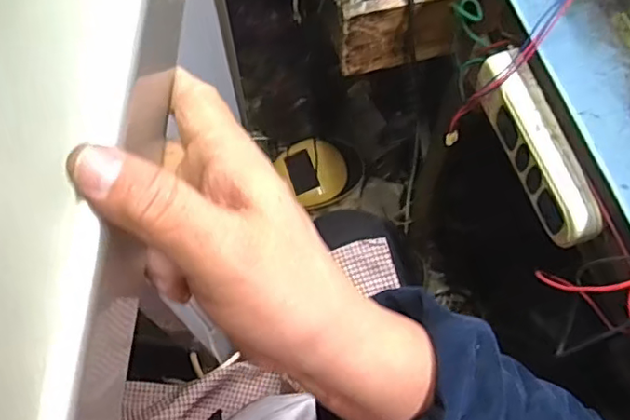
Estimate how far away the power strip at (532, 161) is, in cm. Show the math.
Edges: (488, 56), (584, 243)
Actual size ~ 17.5 cm
Apparent size = sqrt((584 - 488)**2 + (243 - 56)**2) = 210 px
Focal length ~ 600 px
Distance = focal length * actual size / apparent size = 600 * 17.5 / 210 = 50.0 cm
